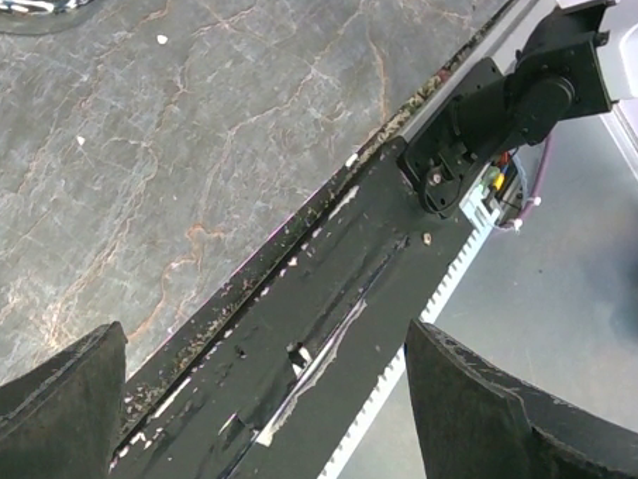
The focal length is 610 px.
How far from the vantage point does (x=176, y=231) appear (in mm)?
381

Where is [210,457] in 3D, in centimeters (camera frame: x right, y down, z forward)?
(-6.6, 13.1, 35.8)

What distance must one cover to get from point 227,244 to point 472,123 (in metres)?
0.266

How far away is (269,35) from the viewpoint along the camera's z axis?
469 mm

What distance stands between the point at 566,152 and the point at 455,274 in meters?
0.268

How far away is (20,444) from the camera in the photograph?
0.270 feet

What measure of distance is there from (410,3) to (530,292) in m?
0.299

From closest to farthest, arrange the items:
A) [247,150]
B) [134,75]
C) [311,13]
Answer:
[134,75] → [247,150] → [311,13]

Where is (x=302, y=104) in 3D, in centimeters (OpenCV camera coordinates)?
(-1.4, -10.3, 47.4)

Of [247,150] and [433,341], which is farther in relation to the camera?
[247,150]

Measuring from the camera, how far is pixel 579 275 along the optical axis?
667mm

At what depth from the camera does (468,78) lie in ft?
2.030

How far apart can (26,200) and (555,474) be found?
1.049ft

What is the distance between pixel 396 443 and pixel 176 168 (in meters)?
0.254

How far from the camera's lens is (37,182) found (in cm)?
33.2

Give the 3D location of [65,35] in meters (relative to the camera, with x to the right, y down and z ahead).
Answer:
(-0.154, -0.124, 0.363)

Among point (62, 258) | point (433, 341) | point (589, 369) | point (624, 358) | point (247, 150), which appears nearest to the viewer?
point (433, 341)

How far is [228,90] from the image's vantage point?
431mm

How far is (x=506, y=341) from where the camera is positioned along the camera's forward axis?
56.2cm

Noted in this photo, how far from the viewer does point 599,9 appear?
1.573 feet

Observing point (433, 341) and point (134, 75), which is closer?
point (433, 341)

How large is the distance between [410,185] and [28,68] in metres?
0.311

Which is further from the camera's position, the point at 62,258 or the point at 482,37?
the point at 482,37
